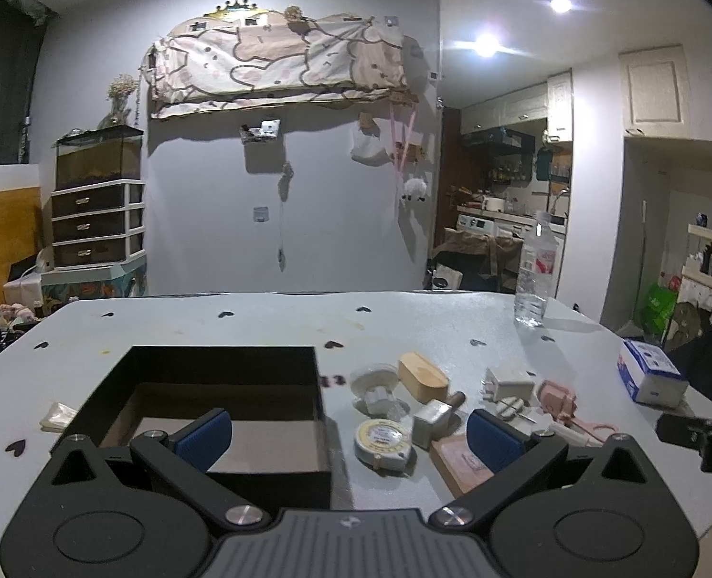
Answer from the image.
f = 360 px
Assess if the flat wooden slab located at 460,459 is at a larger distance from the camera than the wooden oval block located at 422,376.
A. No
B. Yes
A

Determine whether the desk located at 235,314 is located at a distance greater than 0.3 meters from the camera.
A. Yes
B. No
A

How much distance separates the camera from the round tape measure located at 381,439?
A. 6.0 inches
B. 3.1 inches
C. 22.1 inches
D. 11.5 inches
D

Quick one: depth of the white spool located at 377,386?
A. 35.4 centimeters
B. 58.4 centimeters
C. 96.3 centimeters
A

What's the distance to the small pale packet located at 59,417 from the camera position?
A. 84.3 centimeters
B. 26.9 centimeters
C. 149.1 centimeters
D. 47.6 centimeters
B

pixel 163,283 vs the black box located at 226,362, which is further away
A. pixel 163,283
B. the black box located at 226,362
A

